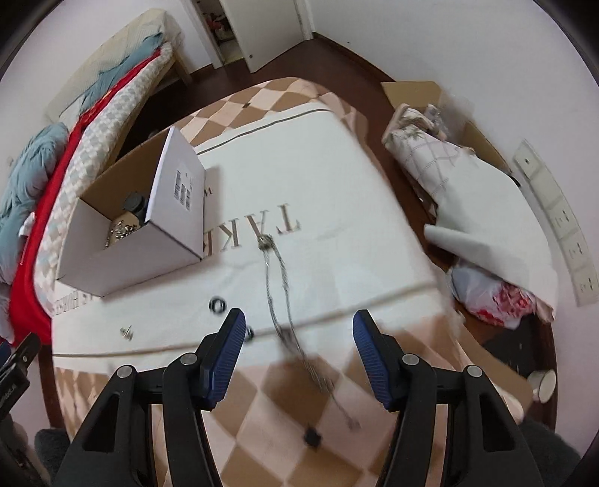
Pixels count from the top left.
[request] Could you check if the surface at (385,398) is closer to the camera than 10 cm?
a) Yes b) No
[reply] a
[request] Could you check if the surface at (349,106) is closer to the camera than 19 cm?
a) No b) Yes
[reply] a
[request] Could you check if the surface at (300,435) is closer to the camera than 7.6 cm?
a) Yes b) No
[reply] b
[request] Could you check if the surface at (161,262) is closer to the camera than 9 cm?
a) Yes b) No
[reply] b
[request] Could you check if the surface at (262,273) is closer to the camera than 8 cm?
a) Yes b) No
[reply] b
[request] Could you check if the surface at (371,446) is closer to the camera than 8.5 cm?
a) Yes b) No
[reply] b
